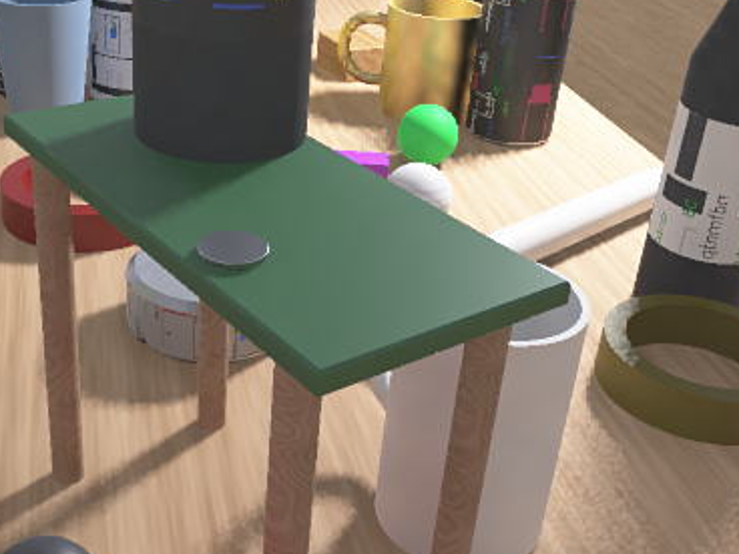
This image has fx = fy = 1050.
### What is the depth value of the ball at pixel (428,135)?
72.2 cm

### Quick one: depth of the mug at pixel (420,53)?
79.5 cm

### Say the depth of the spot at (575,320).
38.8 cm

### Where along the depth axis is the spot at (243,390), counting from the camera?
48.9 cm

### Which one is less deep in the scene, the spot at (484,125) or the spot at (290,522)?
the spot at (290,522)

